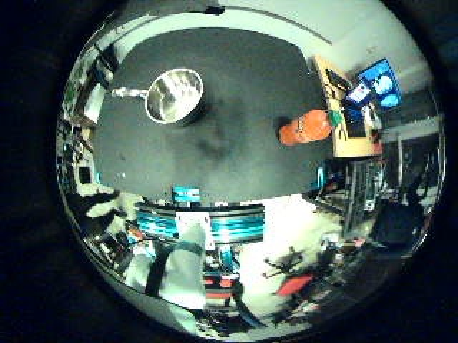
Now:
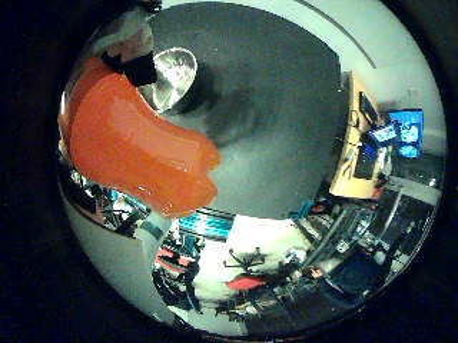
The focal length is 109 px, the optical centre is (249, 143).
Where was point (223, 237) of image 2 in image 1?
[260, 236]
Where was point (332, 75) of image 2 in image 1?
[299, 63]
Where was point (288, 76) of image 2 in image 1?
[267, 75]
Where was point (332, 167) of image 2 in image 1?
[329, 143]
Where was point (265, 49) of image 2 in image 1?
[242, 60]
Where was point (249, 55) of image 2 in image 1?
[232, 67]
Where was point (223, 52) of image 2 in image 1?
[211, 69]
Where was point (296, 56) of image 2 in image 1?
[267, 58]
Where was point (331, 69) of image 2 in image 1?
[297, 59]
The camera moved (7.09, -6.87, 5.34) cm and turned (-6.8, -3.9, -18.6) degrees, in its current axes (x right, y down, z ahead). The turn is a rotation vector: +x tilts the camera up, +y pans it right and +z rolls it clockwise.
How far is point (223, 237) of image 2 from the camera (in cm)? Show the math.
In image 1: (260, 236)
Lens distortion: too large to triangulate
Estimated depth ≈ 41.3 cm
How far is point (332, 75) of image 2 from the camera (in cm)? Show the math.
In image 1: (299, 63)
Lens distortion: too large to triangulate
Estimated depth ≈ 38.5 cm
